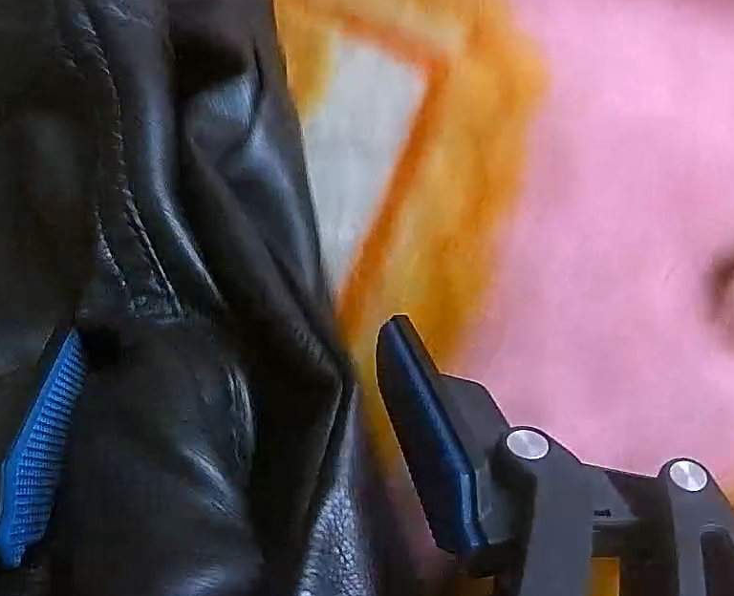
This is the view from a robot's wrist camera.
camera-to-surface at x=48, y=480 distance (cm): 8.4
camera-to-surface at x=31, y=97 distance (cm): 13.6
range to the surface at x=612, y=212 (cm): 11.7
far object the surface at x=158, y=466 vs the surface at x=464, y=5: surface at x=464, y=5
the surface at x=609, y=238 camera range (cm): 11.6
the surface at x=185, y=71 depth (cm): 13.3
